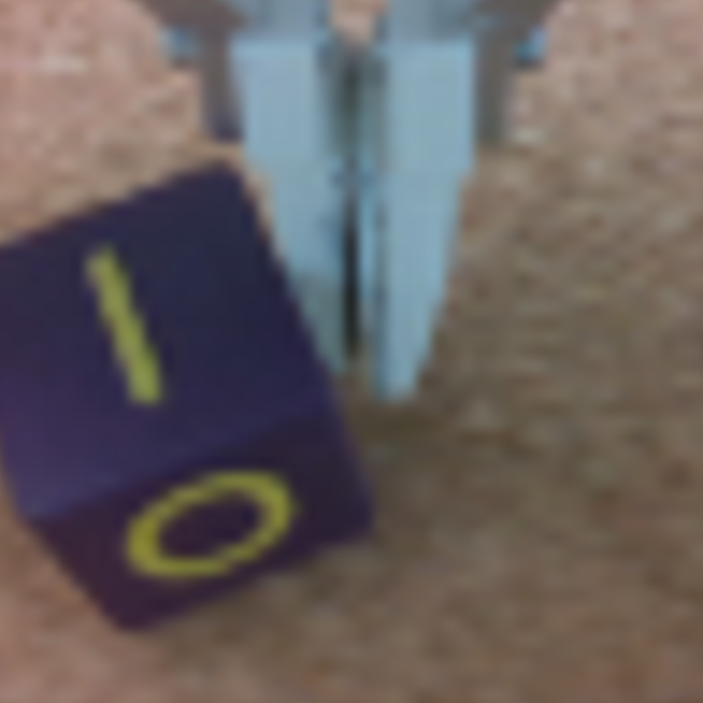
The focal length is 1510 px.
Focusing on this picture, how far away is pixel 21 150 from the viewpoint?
0.223 m

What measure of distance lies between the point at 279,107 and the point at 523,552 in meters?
0.068

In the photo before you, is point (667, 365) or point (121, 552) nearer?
point (121, 552)

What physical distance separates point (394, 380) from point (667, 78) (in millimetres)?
65

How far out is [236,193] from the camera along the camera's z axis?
0.159 meters

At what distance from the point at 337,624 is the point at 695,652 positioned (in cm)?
4.2

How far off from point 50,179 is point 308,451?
0.083 metres

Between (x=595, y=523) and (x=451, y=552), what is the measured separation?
0.060ft

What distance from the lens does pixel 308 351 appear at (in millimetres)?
149

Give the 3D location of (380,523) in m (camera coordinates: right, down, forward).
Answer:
(0.004, 0.021, 0.189)

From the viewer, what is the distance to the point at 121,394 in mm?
151

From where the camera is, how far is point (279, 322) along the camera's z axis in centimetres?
15.1

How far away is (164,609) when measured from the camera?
17.8 cm

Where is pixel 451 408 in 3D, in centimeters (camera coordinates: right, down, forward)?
(1.3, 0.7, 19.6)

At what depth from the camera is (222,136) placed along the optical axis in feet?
0.716

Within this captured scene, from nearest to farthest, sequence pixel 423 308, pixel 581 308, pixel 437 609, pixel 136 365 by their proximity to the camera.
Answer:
pixel 136 365 → pixel 437 609 → pixel 581 308 → pixel 423 308

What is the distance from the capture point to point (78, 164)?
0.724ft

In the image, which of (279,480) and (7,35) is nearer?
(279,480)

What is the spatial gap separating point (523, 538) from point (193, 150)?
0.250 ft

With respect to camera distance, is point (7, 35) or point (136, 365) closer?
point (136, 365)

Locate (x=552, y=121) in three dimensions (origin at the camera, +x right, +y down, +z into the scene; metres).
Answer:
(0.029, -0.034, 0.219)

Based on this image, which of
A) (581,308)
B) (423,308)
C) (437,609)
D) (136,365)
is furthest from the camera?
(423,308)

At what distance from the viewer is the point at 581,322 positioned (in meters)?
0.201
